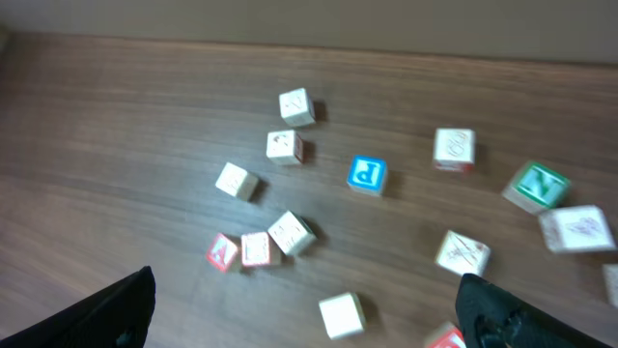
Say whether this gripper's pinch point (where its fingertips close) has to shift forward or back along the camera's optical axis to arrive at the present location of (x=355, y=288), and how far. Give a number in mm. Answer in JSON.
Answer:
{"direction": "forward", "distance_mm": 205}

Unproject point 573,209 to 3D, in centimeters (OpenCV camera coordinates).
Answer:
(20.7, 2.8, 24.0)

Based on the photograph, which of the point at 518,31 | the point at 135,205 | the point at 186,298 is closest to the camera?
the point at 518,31

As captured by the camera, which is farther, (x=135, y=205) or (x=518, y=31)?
(x=135, y=205)

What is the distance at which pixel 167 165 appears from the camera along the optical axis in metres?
0.411

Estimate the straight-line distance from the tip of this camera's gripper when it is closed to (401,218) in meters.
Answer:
0.230

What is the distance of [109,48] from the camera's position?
52.2 cm

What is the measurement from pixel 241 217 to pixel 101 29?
43.1 centimetres

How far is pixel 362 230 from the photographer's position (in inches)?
12.33

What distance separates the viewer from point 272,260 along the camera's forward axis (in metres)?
0.308

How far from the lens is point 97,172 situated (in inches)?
17.61

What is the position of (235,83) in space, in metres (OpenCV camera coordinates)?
(-0.094, -0.120, 0.417)

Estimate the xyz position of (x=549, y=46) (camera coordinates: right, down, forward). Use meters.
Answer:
(0.225, -0.117, 0.286)

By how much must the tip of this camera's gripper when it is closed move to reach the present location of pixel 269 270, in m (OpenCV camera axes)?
(-0.038, 0.067, 0.235)

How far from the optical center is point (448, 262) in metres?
0.257

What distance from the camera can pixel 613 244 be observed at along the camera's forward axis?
228mm

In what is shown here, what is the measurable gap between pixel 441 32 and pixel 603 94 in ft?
0.509

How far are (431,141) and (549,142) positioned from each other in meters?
0.103

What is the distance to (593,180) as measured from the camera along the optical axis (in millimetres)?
267

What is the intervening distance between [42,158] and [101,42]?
0.217 metres

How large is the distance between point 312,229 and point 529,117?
0.238 m

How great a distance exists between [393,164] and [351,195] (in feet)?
0.174

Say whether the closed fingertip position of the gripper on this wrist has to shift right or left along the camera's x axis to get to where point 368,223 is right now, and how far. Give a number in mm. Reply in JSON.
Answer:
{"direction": "right", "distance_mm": 63}

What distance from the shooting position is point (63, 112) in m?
0.510

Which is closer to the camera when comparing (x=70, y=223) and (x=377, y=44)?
(x=377, y=44)

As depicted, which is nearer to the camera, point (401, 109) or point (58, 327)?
point (58, 327)

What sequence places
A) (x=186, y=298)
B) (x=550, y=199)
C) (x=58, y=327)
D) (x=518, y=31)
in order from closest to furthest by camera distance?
1. (x=58, y=327)
2. (x=550, y=199)
3. (x=518, y=31)
4. (x=186, y=298)
